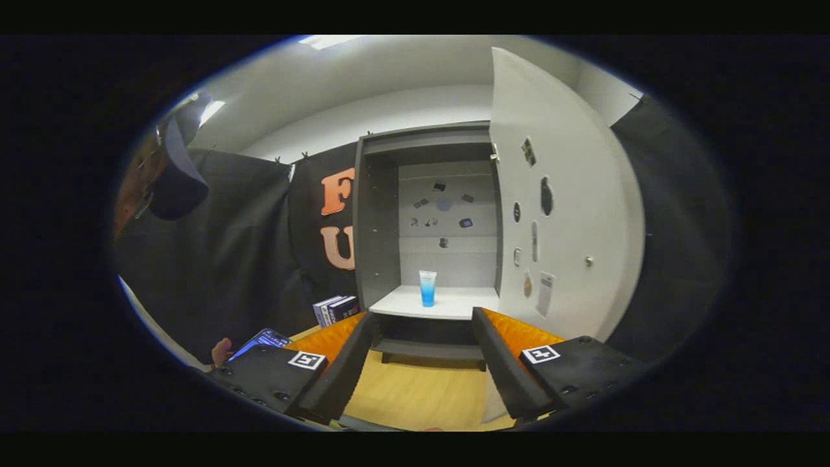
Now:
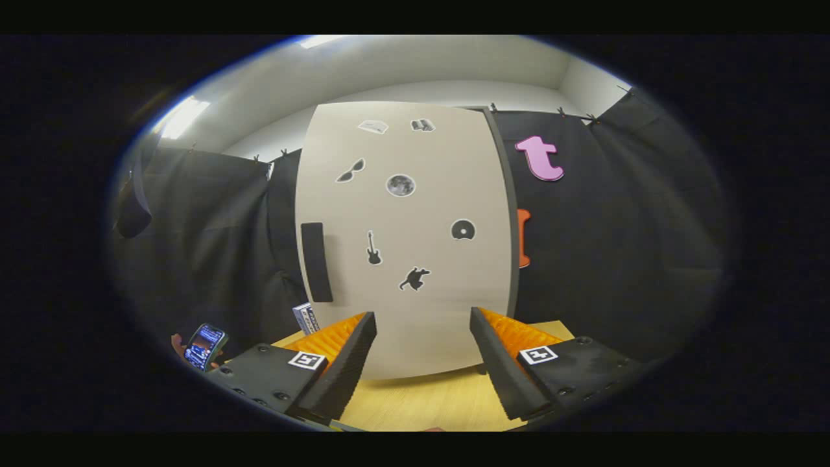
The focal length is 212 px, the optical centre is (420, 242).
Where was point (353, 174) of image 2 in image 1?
moved
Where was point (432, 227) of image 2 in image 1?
moved
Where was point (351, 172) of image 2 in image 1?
moved
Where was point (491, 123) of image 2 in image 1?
moved
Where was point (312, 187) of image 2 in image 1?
moved
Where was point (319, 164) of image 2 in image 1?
moved
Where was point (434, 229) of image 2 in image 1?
moved
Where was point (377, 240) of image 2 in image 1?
moved
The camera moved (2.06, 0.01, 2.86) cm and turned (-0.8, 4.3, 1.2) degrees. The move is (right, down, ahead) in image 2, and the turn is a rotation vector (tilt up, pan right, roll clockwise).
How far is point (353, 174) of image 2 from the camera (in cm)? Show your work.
In image 1: it moved, so can't triangulate
Estimated depth ~ 30.7 cm
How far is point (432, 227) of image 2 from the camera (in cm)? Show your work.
In image 1: it moved, so can't triangulate
Estimated depth ~ 33.2 cm
